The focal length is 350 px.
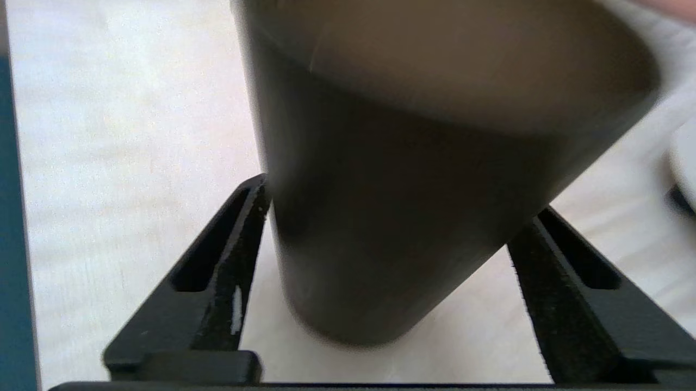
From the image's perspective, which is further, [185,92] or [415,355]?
[185,92]

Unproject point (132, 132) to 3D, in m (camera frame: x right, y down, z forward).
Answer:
(-0.118, -0.036, 0.195)

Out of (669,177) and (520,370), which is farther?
(669,177)

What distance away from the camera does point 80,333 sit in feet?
0.42

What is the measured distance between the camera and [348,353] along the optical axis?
13.5cm

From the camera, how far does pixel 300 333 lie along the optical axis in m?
0.14

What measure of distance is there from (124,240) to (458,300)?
14.6 cm

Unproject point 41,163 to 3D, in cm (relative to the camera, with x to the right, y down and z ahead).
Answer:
(-14.9, -1.7, 17.3)

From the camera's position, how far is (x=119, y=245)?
150 millimetres

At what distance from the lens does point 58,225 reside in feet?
0.50

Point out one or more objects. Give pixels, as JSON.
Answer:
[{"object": "cup", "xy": [403, 217]}]

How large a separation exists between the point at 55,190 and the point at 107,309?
71 millimetres

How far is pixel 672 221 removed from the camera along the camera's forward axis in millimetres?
208

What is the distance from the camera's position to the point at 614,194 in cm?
21.7

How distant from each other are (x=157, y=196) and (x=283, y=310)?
8.3cm

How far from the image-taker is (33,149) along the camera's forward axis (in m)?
0.18

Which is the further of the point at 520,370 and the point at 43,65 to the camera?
the point at 43,65

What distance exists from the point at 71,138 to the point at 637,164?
13.47 inches
